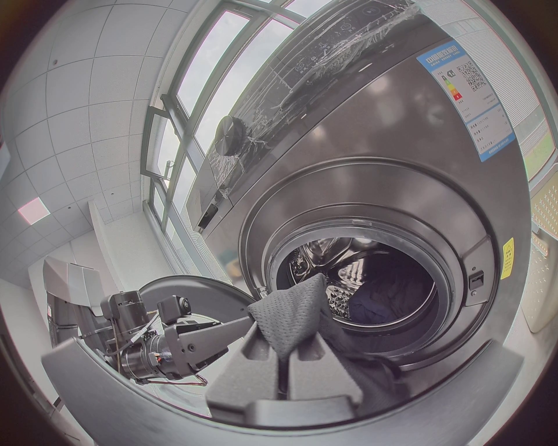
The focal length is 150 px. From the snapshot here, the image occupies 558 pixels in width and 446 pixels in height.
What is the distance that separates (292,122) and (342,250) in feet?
1.481

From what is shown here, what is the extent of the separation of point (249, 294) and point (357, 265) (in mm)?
370

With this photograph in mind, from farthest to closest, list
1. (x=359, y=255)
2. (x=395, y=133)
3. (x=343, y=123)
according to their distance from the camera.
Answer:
(x=359, y=255), (x=343, y=123), (x=395, y=133)

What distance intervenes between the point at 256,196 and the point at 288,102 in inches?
5.20

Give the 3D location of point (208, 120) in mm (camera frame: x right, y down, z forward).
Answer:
(-716, -1038, 1267)

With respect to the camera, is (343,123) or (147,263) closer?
(343,123)

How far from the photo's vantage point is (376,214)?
0.147m

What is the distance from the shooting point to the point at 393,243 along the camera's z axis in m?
0.141

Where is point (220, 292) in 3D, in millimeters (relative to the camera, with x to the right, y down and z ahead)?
(-129, 155, 302)

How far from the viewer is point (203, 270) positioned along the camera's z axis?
230.6 cm

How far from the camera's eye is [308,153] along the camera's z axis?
156 mm

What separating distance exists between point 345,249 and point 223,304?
0.407m

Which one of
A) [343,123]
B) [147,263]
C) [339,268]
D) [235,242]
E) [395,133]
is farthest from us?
[147,263]

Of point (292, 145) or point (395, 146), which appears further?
point (292, 145)

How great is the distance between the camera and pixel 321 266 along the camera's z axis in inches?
22.66

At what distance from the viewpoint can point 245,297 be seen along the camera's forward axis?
321 millimetres

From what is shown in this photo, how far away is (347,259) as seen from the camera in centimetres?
50.0

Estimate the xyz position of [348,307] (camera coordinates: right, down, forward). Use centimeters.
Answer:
(21.5, 26.2, 40.0)

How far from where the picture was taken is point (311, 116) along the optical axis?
135mm

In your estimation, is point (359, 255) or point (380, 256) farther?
point (359, 255)

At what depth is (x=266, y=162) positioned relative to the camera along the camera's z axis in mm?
187

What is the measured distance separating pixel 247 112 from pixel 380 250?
1.632 ft

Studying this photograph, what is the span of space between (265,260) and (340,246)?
1.039 feet
